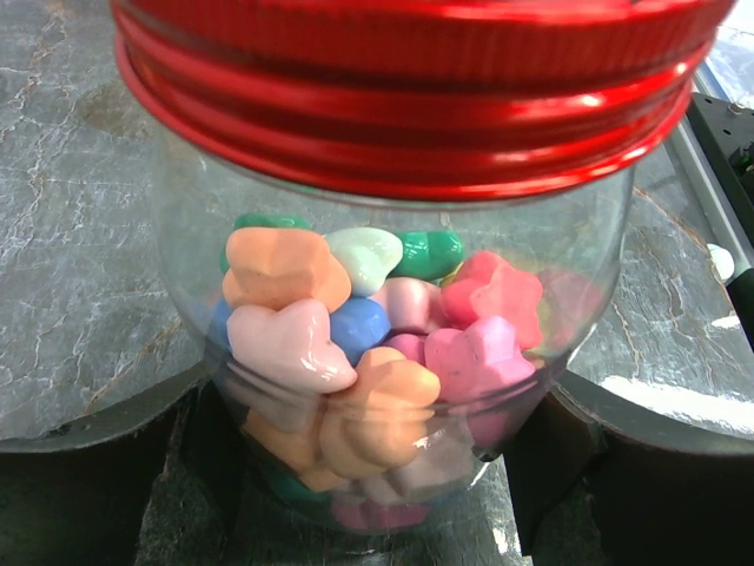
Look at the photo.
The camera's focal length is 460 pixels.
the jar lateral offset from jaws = right by 11 mm
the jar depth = 95 mm
